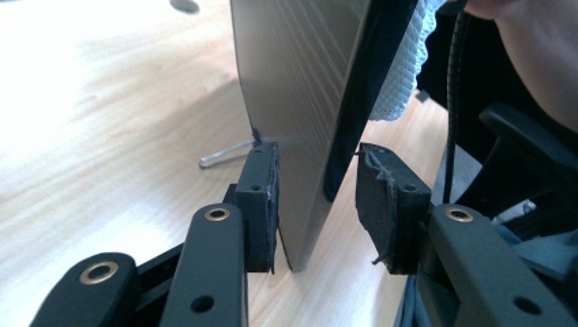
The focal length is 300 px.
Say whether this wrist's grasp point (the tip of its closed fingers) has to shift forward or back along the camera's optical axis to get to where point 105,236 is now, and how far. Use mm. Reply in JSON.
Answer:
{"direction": "forward", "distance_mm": 142}

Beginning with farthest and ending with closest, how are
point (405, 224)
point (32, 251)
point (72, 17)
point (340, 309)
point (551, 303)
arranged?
point (72, 17)
point (340, 309)
point (32, 251)
point (405, 224)
point (551, 303)

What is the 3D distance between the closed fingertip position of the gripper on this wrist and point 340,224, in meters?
0.255

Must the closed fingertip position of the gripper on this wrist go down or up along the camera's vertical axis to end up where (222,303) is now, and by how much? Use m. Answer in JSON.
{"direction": "down", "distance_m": 0.017}

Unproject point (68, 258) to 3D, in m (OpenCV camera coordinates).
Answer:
(-0.177, 0.077, 0.236)

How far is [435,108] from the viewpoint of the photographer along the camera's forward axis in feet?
2.033

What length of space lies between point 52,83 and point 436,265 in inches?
16.00

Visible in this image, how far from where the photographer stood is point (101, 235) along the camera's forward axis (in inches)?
10.02

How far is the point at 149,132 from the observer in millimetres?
332

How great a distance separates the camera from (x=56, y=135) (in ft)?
0.957

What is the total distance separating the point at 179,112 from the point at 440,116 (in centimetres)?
51.2

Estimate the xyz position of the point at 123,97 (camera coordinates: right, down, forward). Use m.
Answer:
(-0.195, -0.078, 0.348)

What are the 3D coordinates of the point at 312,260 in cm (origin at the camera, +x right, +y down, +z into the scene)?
(2.7, 10.4, 31.3)

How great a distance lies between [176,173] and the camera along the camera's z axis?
31.5 cm

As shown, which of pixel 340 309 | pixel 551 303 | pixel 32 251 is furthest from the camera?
pixel 340 309

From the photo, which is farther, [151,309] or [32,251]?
[32,251]

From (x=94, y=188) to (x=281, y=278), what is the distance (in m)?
0.197

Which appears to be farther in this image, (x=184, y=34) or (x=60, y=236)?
(x=184, y=34)

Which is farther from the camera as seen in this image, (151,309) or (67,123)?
(67,123)

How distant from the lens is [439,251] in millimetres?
66

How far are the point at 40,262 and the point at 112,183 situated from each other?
3.30 inches

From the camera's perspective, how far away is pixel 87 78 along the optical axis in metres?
0.345

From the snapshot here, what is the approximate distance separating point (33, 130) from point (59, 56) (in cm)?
11.6

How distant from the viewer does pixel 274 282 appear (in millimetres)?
284

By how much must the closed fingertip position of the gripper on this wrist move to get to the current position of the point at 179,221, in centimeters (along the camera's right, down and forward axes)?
(-11.6, 5.0, 17.3)

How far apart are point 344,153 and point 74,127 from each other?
318mm

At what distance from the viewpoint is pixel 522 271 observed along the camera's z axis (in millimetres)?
54
